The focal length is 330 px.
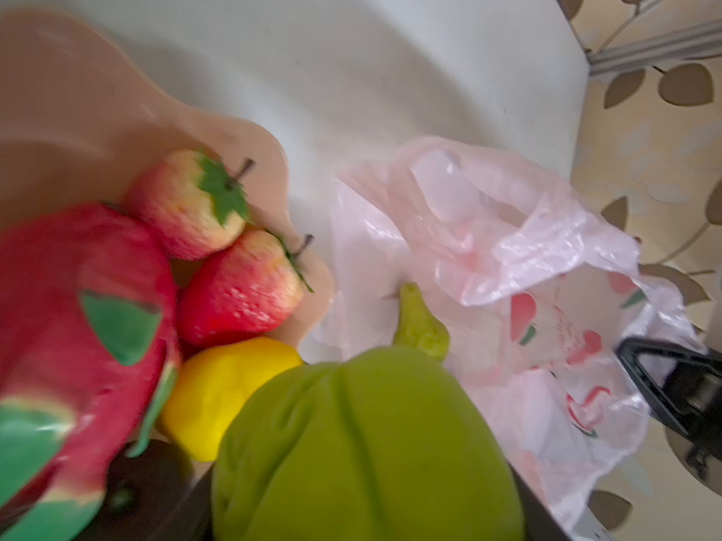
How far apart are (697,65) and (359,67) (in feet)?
2.408

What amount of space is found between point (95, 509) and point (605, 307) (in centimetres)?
34.3

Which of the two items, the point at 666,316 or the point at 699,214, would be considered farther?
the point at 699,214

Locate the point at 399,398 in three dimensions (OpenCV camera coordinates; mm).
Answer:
(8, 25, 69)

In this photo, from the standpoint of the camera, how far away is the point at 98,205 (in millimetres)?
145

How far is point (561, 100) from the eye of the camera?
0.614 meters

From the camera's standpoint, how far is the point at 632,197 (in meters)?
0.672

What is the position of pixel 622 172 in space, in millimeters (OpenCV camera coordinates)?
(552, -194, 686)

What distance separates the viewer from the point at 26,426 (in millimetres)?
108

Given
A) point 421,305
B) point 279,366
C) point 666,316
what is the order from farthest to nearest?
point 421,305
point 666,316
point 279,366

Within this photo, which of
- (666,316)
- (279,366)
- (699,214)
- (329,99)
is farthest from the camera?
(699,214)

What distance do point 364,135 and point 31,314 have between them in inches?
10.66

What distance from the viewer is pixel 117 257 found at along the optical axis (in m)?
0.136

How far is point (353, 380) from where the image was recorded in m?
0.072

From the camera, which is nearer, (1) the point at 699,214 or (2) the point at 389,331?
(2) the point at 389,331

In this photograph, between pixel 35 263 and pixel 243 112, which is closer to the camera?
pixel 35 263

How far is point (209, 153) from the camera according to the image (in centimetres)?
18.6

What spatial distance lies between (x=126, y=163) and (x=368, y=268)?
0.724ft

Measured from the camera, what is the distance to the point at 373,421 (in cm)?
6.5

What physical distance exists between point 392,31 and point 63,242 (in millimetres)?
321

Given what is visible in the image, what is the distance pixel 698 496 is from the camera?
1.879ft

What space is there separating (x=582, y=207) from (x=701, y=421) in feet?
0.611

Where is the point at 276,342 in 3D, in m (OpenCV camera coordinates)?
(-0.051, 0.041, 0.201)
